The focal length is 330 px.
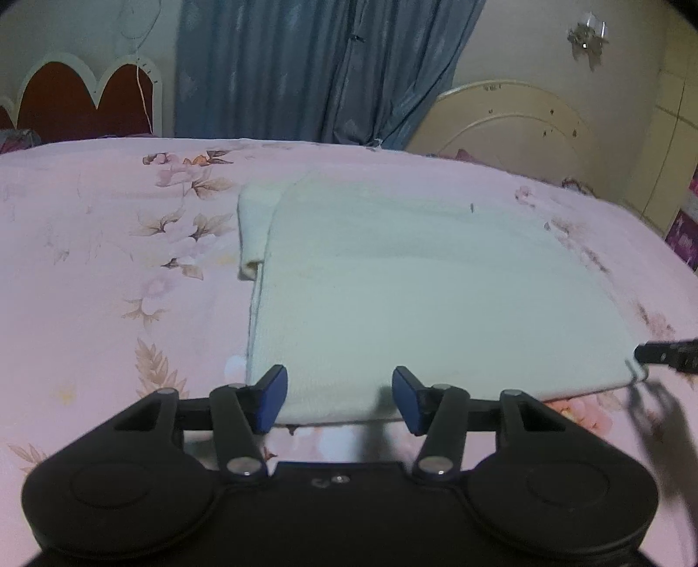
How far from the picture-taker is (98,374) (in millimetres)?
133

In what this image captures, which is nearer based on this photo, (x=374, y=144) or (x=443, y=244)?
(x=443, y=244)

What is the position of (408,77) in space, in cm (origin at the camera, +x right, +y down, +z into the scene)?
(31.9, -104.7, 128.8)

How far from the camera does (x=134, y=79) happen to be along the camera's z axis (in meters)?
1.02

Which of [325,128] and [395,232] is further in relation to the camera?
[325,128]

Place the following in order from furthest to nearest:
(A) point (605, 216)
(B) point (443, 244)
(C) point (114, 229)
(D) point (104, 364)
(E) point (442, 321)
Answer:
(A) point (605, 216), (B) point (443, 244), (C) point (114, 229), (E) point (442, 321), (D) point (104, 364)

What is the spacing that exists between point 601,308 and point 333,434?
313 millimetres

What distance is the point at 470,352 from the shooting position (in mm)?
181

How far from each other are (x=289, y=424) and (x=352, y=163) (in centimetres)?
38.2

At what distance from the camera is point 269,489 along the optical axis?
0.05 metres

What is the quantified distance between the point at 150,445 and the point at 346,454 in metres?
0.09

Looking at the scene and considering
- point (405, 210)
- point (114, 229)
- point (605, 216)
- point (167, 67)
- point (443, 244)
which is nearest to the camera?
point (114, 229)

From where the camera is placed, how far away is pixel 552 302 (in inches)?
9.93

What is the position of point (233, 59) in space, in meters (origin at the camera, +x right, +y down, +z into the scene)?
(-0.481, -1.031, 1.088)

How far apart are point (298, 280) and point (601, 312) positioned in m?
0.30

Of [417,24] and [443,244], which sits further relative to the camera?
[417,24]

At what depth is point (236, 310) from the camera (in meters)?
0.19

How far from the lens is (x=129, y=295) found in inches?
7.04

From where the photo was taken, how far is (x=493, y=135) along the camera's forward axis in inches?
59.60

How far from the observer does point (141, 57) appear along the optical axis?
3.215ft

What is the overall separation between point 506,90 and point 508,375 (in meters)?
1.83

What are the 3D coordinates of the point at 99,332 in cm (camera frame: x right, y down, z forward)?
(-14.4, 2.2, 15.2)

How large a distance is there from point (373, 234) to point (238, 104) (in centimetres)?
134.2
